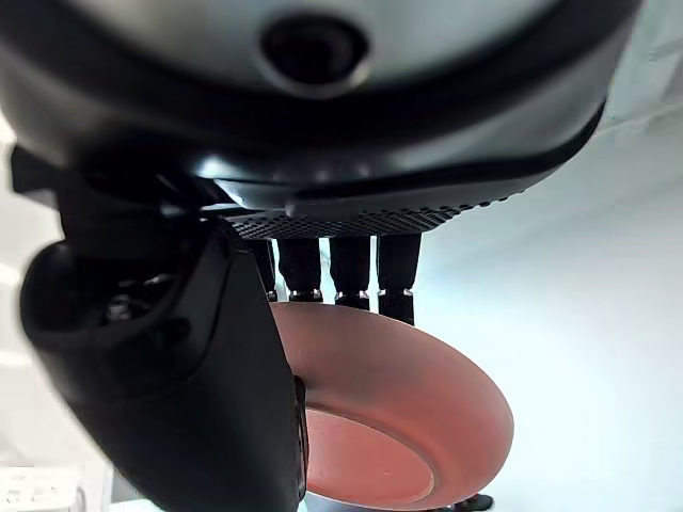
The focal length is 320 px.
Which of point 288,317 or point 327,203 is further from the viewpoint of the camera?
point 288,317

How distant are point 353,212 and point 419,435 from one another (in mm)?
92

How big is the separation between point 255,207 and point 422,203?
0.123 ft

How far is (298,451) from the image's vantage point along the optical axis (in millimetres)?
92

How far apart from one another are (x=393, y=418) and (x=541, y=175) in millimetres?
91

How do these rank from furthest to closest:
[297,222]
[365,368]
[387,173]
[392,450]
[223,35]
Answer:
[392,450] > [365,368] > [297,222] > [387,173] > [223,35]

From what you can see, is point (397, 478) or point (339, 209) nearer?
point (339, 209)

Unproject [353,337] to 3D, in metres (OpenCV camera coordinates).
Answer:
(0.005, 0.025, 0.116)

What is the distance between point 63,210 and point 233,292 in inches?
1.14

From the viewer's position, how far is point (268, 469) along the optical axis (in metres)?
0.073

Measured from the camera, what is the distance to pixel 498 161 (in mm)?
66

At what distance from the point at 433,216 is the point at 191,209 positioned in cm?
6.1

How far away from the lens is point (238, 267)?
6.4cm

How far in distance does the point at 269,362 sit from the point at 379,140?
0.053 meters

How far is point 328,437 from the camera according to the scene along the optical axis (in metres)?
0.162

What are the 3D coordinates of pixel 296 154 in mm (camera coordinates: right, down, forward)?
(-8, -20, 57)

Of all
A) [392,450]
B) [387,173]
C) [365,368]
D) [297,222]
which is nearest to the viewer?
[387,173]

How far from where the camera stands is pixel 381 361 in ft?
0.377

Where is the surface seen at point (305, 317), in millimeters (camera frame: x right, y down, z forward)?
(-13, 19, 119)

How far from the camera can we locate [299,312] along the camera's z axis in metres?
0.120

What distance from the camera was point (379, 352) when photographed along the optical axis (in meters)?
0.115

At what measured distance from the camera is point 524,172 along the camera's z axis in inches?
2.71

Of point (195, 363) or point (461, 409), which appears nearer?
point (195, 363)
